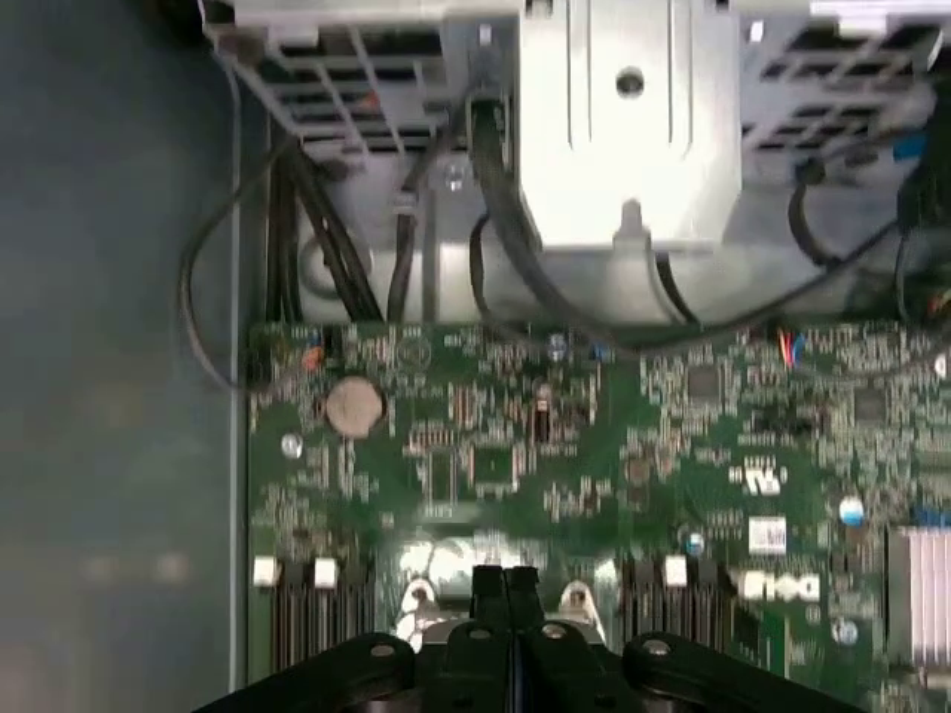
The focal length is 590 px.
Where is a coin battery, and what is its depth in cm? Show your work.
Position in the image: (354, 406)
Edge pixels: (334, 431), (373, 382)
Apparent size = √((373 - 334)² + (431 - 382)²) = 63 px
True size ≈ 2.2 cm
Distance from the camera = focal length · true size / apparent size = 590 · 2.2 / 63 = 20.6 cm
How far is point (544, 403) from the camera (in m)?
0.196
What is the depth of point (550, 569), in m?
0.207
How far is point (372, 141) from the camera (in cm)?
20.5
